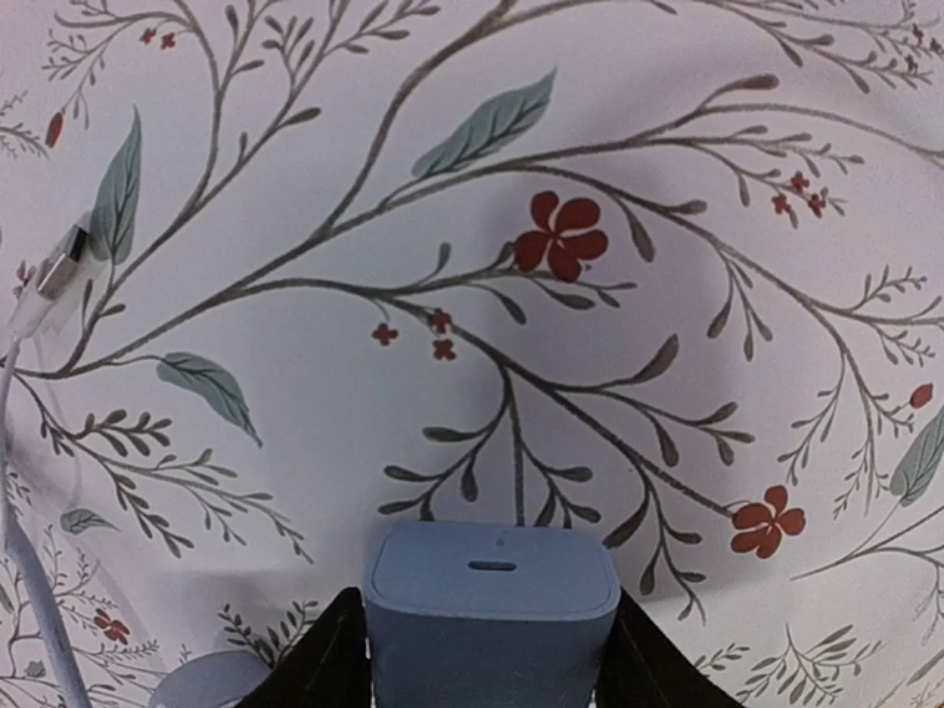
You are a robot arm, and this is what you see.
* **the white connector @ column 59, row 272 left/right from fingers (centimetres):** left by 9.2
* **Wrist image vertical direction from the tool axis for the white connector @ column 59, row 272:** up
* **hand-frame displacement to the blue-grey plug @ column 490, row 567 (centimetres):** right by 0.2; up by 1.7; back by 0.3
* **remaining TCP advance to the white connector @ column 59, row 272 (centimetres):** 2.1
